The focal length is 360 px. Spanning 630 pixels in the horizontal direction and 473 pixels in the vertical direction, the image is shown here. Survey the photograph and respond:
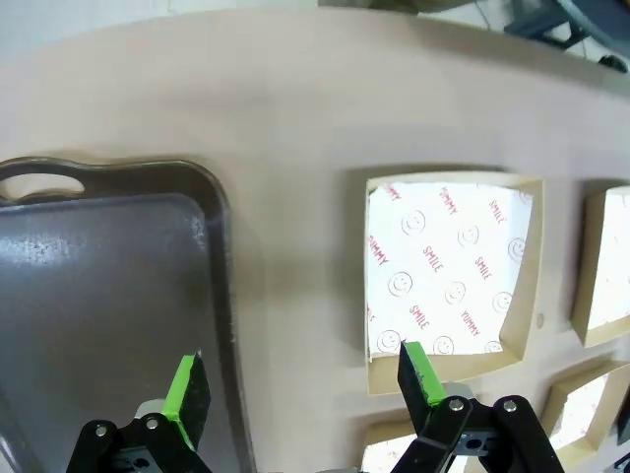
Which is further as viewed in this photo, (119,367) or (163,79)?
(119,367)

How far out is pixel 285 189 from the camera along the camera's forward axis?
0.752 ft

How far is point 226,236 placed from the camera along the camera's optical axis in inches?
8.12

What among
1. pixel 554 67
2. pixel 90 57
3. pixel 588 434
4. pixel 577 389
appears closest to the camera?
pixel 90 57

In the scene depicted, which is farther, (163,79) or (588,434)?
(588,434)

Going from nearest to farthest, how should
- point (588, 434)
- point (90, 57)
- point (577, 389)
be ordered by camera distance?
point (90, 57) < point (577, 389) < point (588, 434)

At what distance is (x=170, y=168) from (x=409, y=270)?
0.174 meters

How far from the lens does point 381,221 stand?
0.239 m

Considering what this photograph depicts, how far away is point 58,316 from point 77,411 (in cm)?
9.3

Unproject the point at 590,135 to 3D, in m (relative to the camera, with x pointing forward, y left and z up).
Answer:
(0.247, -0.261, 0.100)

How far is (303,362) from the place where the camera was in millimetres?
254

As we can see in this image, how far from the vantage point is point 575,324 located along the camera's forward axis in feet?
0.888

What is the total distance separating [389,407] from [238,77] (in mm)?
275

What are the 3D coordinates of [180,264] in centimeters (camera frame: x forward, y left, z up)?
(22.8, 8.5, -1.4)

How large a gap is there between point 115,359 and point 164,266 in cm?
8.9

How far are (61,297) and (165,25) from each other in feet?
0.690

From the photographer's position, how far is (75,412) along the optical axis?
0.796 feet

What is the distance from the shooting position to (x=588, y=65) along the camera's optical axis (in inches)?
8.99

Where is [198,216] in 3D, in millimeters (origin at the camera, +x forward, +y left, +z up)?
(223, 71, 18)

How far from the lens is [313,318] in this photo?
9.78 inches

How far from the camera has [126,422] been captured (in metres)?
0.248

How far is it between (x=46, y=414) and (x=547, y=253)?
475 millimetres
